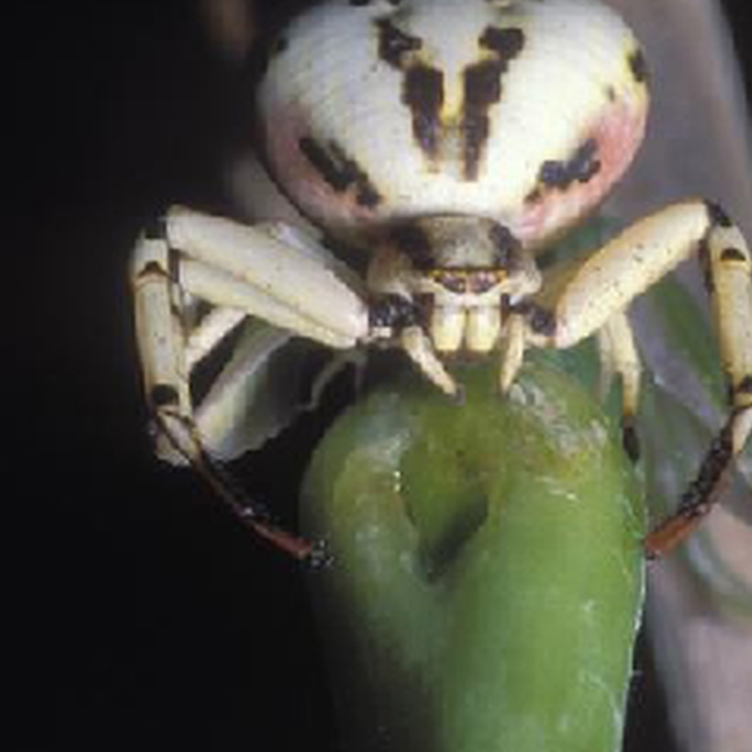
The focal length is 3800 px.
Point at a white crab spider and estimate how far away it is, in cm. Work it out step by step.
Location: (442, 215)
Opposite edges: (133, 278), (718, 209)
Span in the image = √((718 − 133)² + (278 − 209)²) = 589 px
Real span ≈ 1.2 cm
Depth = focal length × real span / span in the image = 3800 × 1.2 / 589 = 7.7 cm
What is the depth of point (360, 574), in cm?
6.9
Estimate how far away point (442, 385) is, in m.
0.07
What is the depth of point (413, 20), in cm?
7.8
